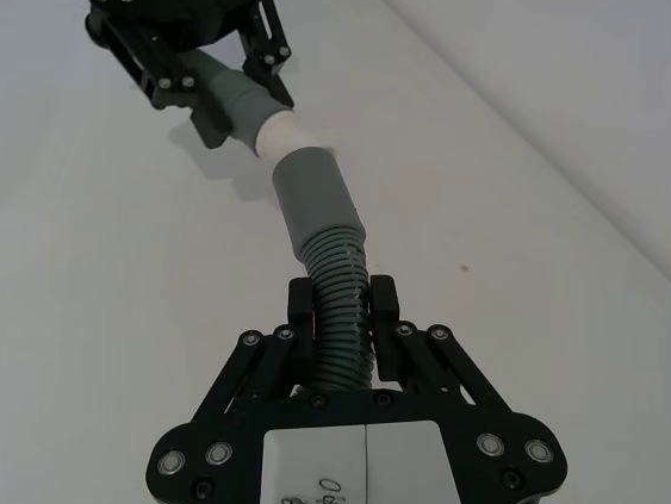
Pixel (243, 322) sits 272 millimetres from the camera.
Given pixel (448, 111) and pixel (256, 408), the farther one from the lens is pixel (448, 111).
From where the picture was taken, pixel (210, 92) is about 201 millimetres away.
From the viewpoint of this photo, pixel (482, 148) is 398 millimetres away.
